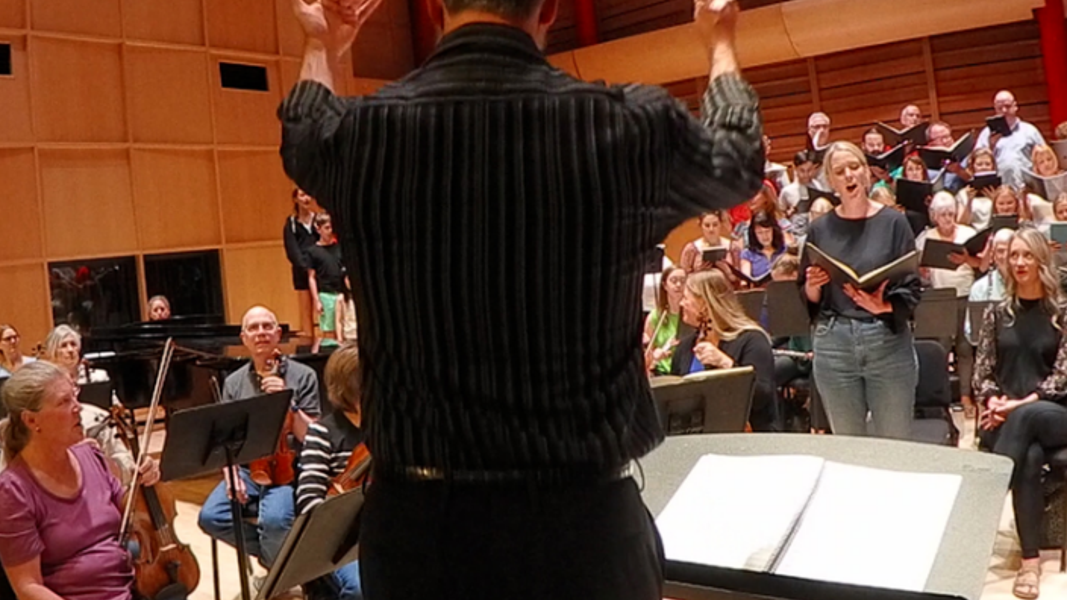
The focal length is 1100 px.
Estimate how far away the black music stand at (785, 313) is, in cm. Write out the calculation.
Endpoints: (787, 280), (787, 338)
True span ≈ 31.7 cm
Apparent span = 338 − 280 = 58 px
Depth = focal length × true span ÷ apparent span = 1100 × 31.7 ÷ 58 = 601.2 cm
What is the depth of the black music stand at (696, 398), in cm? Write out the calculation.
Endpoints: (656, 408), (752, 399)
True span ≈ 31.5 cm
Apparent span = √((752 − 656)² + (408 − 399)²) = 96 px
Depth = focal length × true span ÷ apparent span = 1100 × 31.5 ÷ 96 = 360.9 cm
